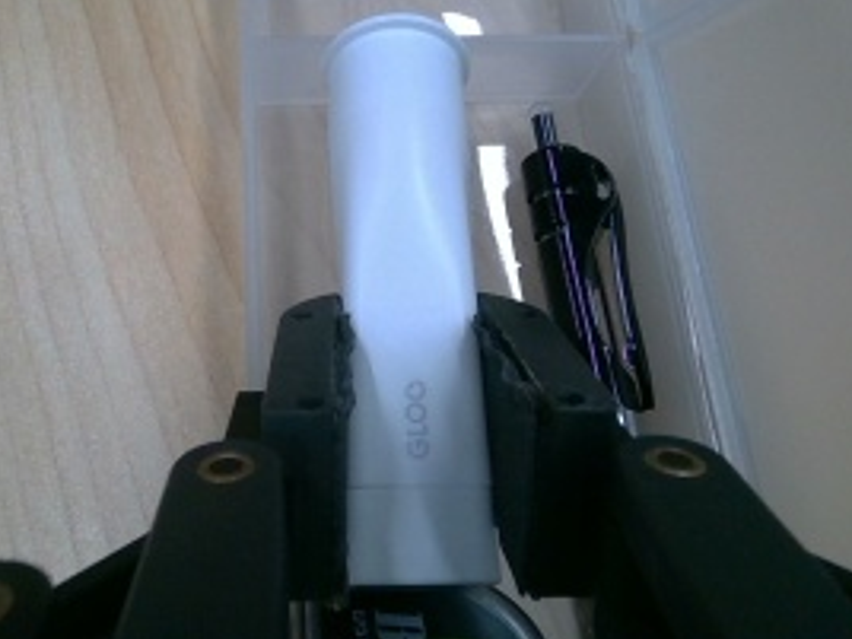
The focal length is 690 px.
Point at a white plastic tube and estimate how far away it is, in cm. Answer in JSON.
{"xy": [421, 526], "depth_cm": 7.7}
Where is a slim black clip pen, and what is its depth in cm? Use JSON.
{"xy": [567, 179], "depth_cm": 12.8}
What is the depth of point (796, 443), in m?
0.126
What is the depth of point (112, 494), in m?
0.117
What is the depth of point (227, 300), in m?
0.128
